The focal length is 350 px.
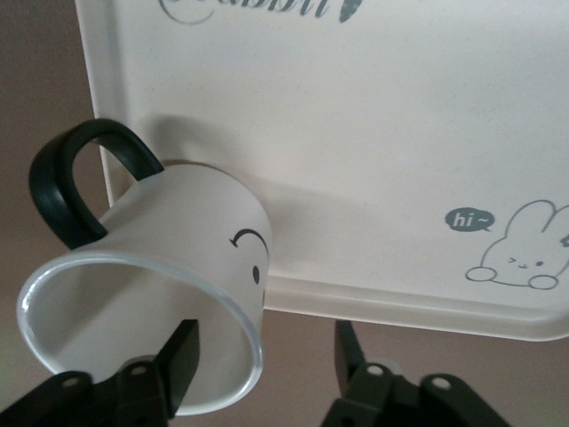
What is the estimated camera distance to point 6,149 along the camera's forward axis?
0.614 ft

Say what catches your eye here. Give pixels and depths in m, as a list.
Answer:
- cup [147, 288]: 0.189 m
- tray [373, 133]: 0.172 m

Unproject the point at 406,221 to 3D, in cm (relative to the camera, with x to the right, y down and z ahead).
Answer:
(6.9, 0.2, 19.8)

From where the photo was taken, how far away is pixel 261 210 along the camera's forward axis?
0.19 metres

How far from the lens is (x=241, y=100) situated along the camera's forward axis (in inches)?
6.56

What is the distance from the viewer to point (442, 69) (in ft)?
0.51

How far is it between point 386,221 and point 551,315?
142mm

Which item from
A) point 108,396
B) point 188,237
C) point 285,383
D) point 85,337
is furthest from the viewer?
point 285,383

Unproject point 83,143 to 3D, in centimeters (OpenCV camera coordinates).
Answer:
(-7.7, -2.8, 12.9)

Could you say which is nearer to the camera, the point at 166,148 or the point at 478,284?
the point at 166,148

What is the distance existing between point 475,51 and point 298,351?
22.6cm

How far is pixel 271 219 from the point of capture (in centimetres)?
20.2

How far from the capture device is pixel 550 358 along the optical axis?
257mm

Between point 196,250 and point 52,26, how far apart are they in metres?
0.12

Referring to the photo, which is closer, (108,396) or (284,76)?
(108,396)

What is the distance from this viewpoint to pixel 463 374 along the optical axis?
27.3cm

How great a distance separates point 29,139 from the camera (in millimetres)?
183

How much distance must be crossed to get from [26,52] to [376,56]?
0.16 metres
